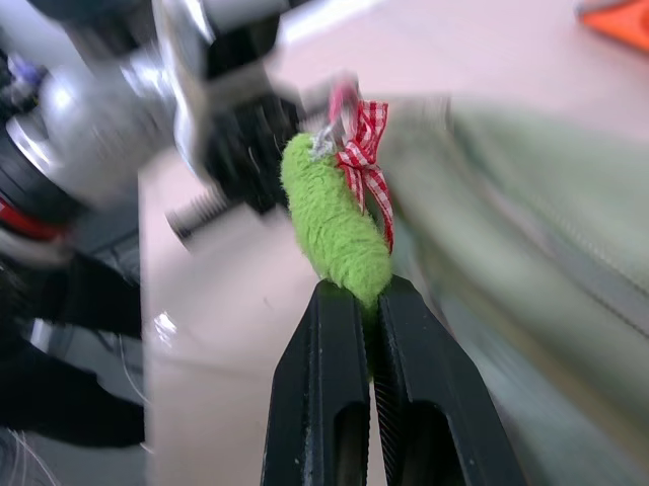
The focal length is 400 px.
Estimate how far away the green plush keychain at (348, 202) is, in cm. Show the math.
True size: about 2.5 cm
Edge pixels: (289, 205), (390, 200)
Apparent size = sqrt((390 - 289)^2 + (205 - 200)^2) = 101 px
Depth = focal length * true size / apparent size = 400 * 2.5 / 101 = 9.9 cm
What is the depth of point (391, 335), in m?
0.069
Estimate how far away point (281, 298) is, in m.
0.305
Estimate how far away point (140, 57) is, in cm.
20.6
